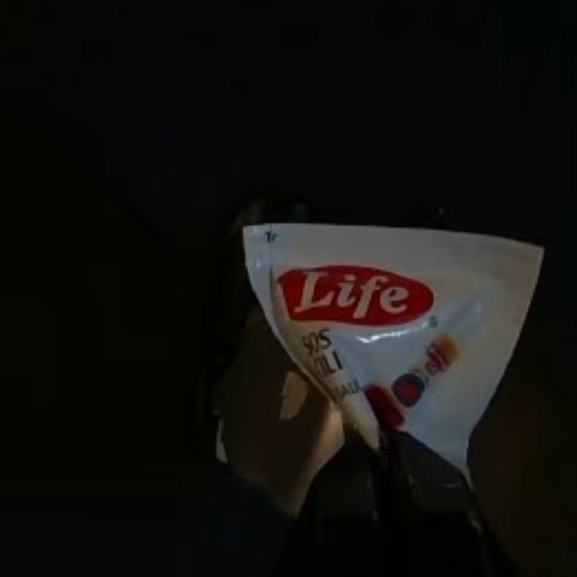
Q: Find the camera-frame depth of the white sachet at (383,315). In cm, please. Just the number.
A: 12.4
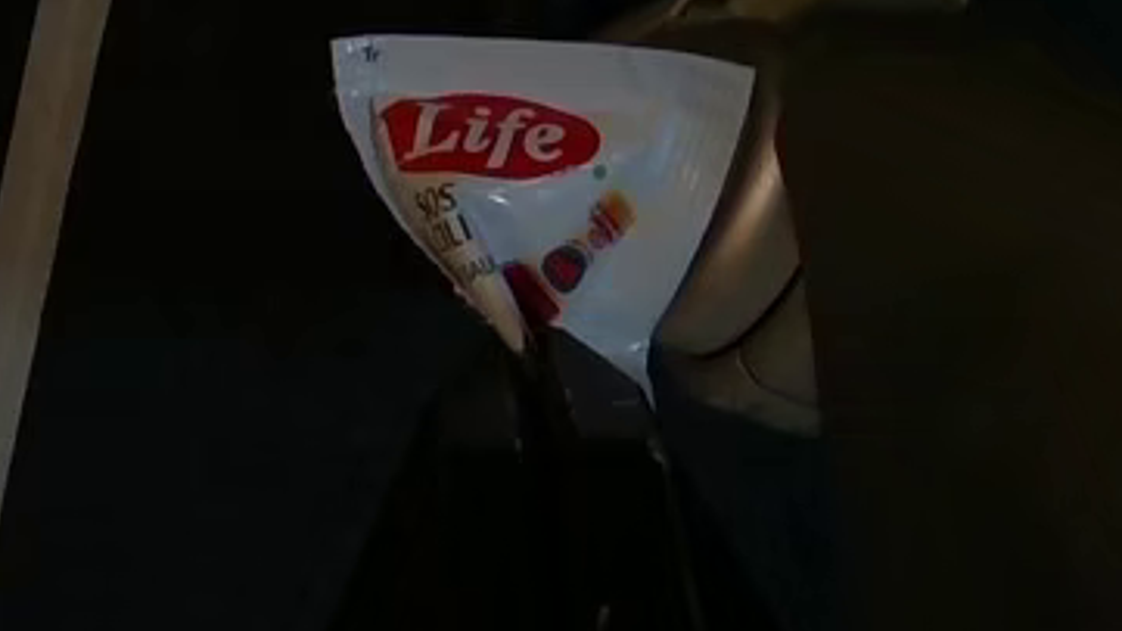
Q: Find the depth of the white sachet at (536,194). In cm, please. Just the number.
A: 11.3
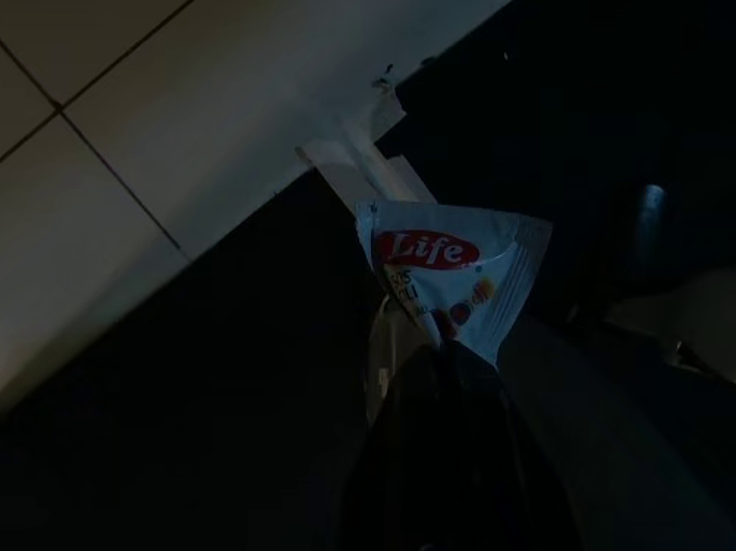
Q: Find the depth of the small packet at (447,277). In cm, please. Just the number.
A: 11.8
